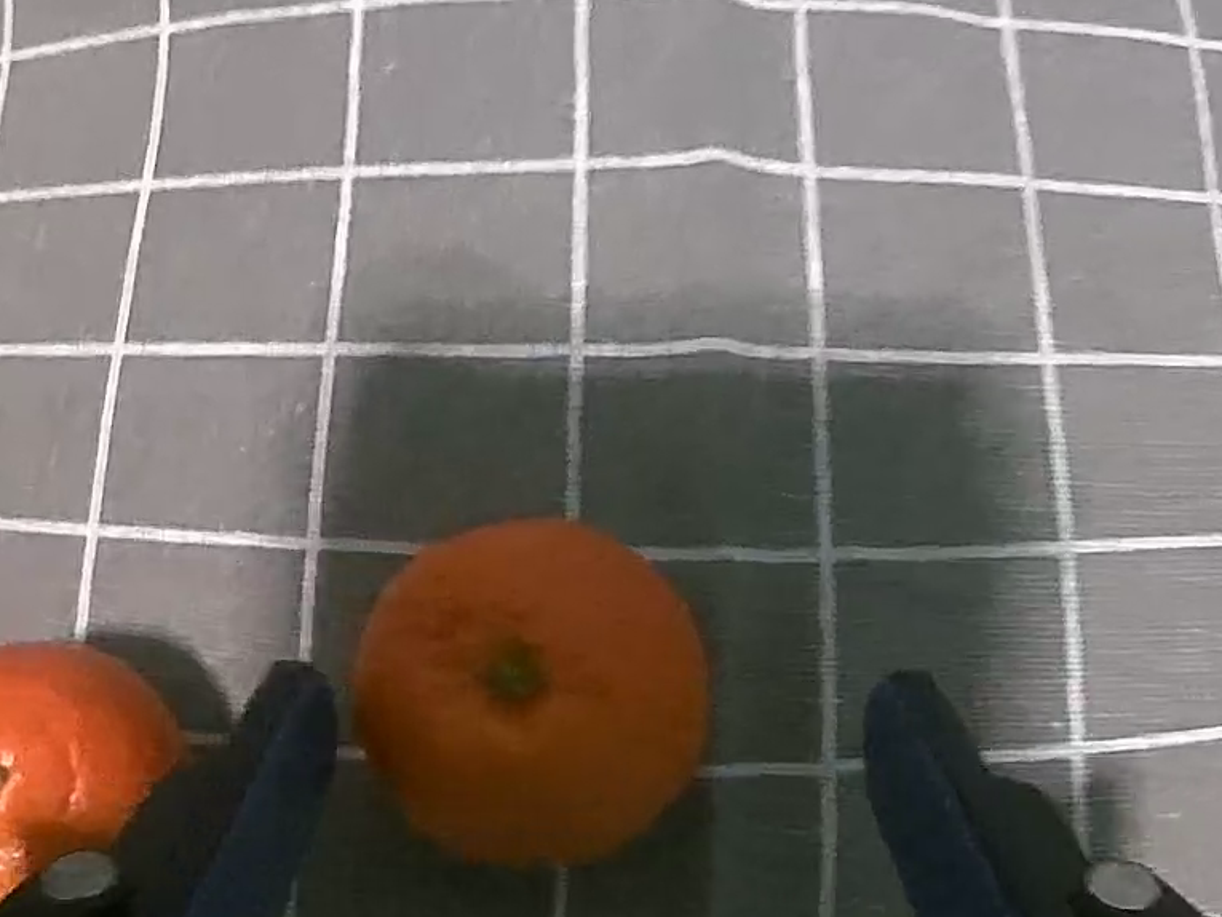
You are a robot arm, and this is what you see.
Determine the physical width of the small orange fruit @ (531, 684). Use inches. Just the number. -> 1.6
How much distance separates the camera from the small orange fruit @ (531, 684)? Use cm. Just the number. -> 10.5
